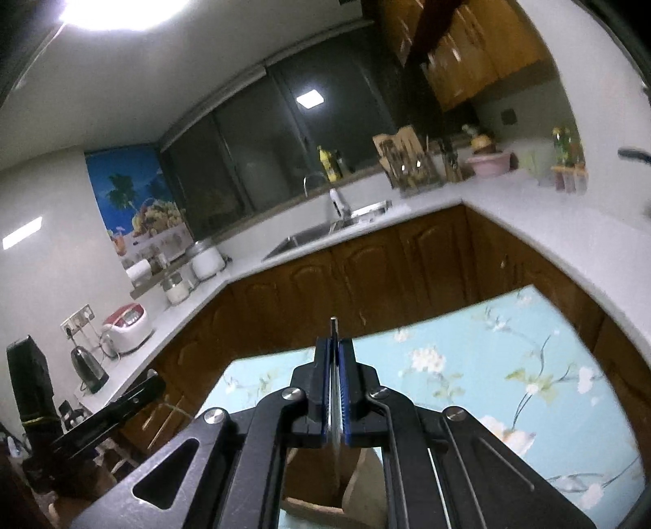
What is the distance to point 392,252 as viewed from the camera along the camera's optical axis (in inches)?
48.51

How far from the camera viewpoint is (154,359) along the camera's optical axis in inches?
34.74

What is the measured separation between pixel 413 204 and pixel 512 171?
68.1cm

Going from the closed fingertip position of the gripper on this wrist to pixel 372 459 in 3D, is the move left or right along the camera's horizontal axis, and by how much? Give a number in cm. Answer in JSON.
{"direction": "right", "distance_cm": 3.5}

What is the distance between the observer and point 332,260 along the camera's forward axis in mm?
1309

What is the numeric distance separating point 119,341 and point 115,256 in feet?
2.140

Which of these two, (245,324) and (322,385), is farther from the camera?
(245,324)

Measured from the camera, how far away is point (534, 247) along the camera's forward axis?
0.464 metres

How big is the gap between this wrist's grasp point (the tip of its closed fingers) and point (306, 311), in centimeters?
136.5

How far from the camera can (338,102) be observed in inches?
60.05

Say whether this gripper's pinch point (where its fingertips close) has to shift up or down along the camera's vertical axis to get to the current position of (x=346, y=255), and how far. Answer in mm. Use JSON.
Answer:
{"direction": "up", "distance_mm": 158}

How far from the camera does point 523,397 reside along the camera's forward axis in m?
0.237

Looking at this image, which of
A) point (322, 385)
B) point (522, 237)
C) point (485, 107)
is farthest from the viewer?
point (485, 107)

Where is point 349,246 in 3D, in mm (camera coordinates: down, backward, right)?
(-165, -1260, 94)

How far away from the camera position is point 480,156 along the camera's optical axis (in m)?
1.155

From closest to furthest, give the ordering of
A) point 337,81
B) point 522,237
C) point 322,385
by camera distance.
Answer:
point 322,385
point 522,237
point 337,81

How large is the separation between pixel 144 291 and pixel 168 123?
1527mm

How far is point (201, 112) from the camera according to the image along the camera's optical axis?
162.9 centimetres

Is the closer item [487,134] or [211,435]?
[211,435]

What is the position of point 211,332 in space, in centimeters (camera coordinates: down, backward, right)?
(29.4, -127.0, -66.3)

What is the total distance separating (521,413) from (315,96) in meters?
2.072

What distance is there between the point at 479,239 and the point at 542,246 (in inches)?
23.71

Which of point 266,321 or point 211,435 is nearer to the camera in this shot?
point 211,435

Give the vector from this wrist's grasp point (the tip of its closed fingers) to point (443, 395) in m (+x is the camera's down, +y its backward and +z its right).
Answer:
(0.133, -0.185, 0.164)

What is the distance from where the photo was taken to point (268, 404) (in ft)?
0.233

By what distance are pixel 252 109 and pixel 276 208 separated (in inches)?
35.78

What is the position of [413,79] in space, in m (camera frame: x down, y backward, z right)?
(-1.449, -1.314, 0.601)
